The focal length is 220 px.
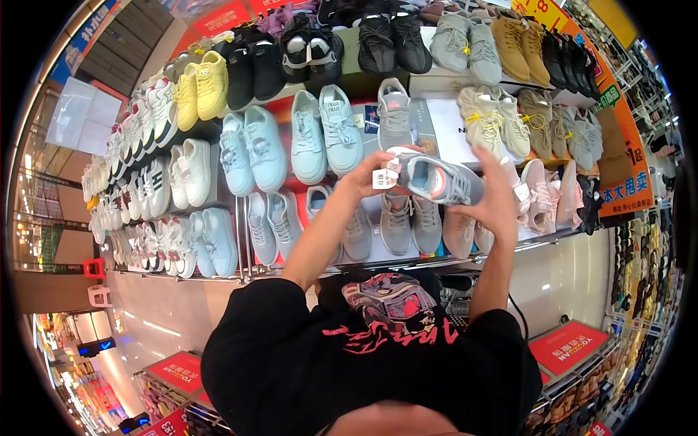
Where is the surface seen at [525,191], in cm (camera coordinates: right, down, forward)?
(50.2, -7.7, 49.6)

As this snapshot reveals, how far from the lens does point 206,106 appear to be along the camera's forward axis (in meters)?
0.48

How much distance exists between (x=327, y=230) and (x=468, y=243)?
16.62 inches

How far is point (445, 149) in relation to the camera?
1.808 ft

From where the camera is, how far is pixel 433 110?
566 mm

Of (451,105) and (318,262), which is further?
(451,105)

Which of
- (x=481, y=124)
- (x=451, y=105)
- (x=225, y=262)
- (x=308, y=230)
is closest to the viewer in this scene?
(x=308, y=230)

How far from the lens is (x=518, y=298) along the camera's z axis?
1.25m

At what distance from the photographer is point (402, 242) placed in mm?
624

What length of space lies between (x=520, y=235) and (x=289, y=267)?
29.74 inches

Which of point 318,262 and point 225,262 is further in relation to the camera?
point 225,262

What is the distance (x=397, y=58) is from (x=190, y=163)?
2.232 ft

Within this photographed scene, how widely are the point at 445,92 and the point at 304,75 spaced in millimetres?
428

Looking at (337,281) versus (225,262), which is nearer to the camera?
(337,281)

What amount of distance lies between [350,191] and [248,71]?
45.1 cm

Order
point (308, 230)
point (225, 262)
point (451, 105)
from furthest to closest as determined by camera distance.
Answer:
point (225, 262)
point (451, 105)
point (308, 230)

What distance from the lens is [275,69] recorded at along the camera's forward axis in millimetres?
479

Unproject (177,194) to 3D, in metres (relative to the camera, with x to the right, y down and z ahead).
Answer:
(-0.595, -0.081, 0.597)

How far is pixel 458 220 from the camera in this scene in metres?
0.60

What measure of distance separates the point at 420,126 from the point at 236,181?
21.10 inches

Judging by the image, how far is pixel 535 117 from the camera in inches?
18.43

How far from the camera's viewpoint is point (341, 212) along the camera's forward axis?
1.456ft

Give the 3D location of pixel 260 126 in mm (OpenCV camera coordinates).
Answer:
(-240, -242, 526)
